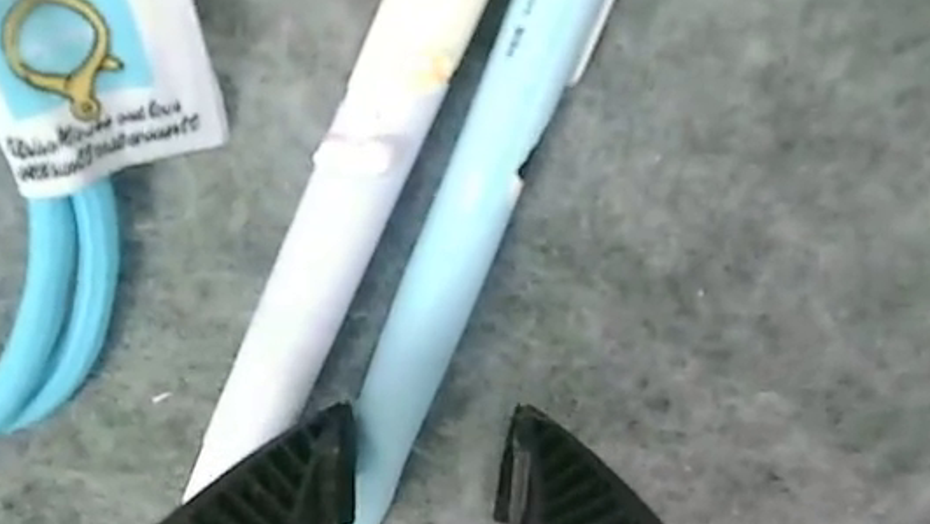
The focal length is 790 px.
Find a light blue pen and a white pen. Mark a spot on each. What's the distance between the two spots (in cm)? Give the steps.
Light blue pen: at (494, 188), depth ≈ 11.7 cm
White pen: at (373, 188), depth ≈ 11.7 cm
Difference across the image ≈ 1.8 cm
Depth difference = 11.7 − 11.7 = 0.0 cm
Distance = √(difference across the image² + depth difference²) = √(1.8² + 0.0²) = 1.8 cm
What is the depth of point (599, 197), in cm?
11.9
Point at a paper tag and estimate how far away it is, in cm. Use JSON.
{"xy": [76, 56], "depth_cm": 11.2}
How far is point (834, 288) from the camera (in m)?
0.123
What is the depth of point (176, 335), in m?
0.126
